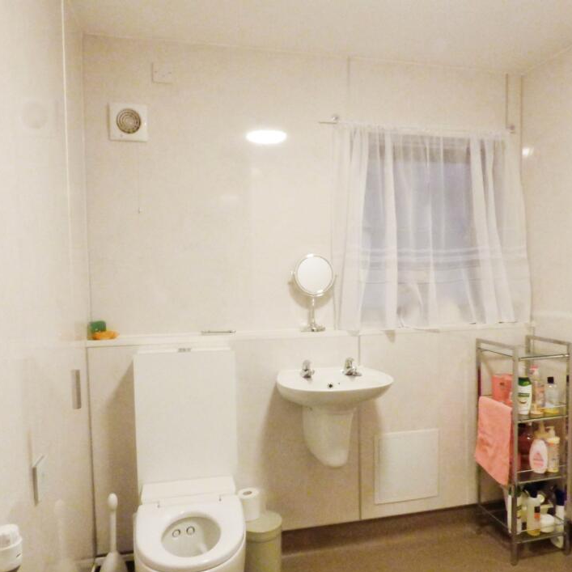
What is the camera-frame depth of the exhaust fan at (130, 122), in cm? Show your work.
Opposite edges: (108, 122), (147, 122)
True size across the view ~ 17.3 cm
Size in pixels = 147 - 108 = 39 px
Focal length ~ 480 px
Distance = focal length * true size / size in pixels = 480 * 17.3 / 39 = 212.9 cm
